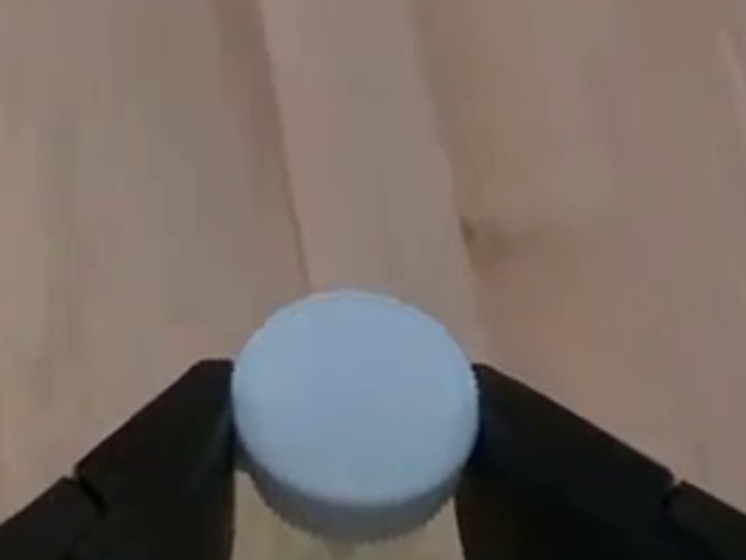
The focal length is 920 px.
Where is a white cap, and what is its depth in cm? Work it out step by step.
Position in the image: (356, 384)
Opposite edges: (354, 294), (354, 538)
Apparent span = 538 − 294 = 244 px
Real span ≈ 2.6 cm
Distance = focal length × real span / apparent span = 920 × 2.6 / 244 = 9.8 cm
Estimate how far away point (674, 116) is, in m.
0.272
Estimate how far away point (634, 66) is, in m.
0.277
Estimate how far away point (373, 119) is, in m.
0.277
